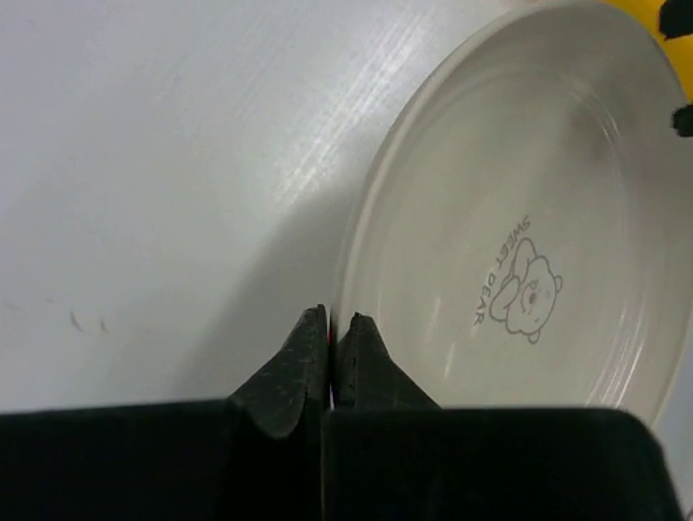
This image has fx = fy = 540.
> From the viewpoint of this shot, is the spot at pixel [338, 237] under 60 cm away?
a: No b: Yes
b
> Does the spot at pixel [476, 198] sit beyond the 30 cm mark from the camera?
a: Yes b: No
b
> Determine whether the spot at pixel [470, 379] is positioned at a distance of less than 40 cm from the camera.
a: Yes b: No
a
> Of the spot at pixel [402, 337] and the spot at pixel [147, 243], is the latter farther from the camera?
a: No b: Yes
b
> how far away is the spot at pixel [504, 252] from the camera in this shot
a: 38 cm b: 5 cm c: 10 cm d: 20 cm
d
> How far does the spot at pixel [438, 337] lie from the point of view of this shot?
a: 19 cm b: 54 cm c: 32 cm d: 91 cm
a
